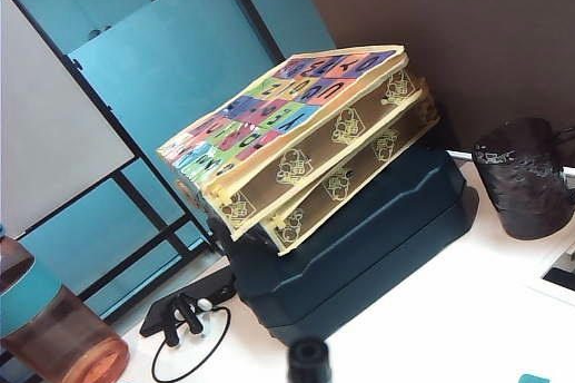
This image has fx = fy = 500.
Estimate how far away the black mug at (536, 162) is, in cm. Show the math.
Physical size ≈ 11.5 cm
Opposite edges: (518, 119), (564, 225)
Apparent size = √((564 - 518)² + (225 - 119)²) = 116 px
Distance from the camera = focal length × physical size / apparent size = 500 × 11.5 / 116 = 49.6 cm
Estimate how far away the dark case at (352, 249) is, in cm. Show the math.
Physical size ≈ 28.8 cm
Opposite edges: (243, 299), (475, 194)
Apparent size = √((475 - 243)² + (299 - 194)²) = 255 px
Distance from the camera = focal length × physical size / apparent size = 500 × 28.8 / 255 = 56.5 cm
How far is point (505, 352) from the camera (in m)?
0.426
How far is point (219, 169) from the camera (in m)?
0.534
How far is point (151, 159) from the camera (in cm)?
270.3
